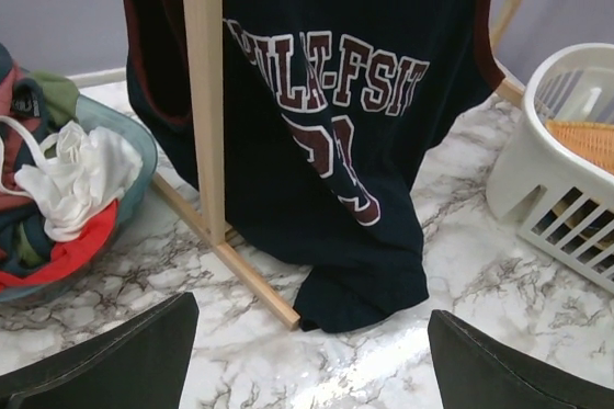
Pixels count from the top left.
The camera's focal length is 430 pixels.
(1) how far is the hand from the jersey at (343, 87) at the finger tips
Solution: approx. 28.4 centimeters
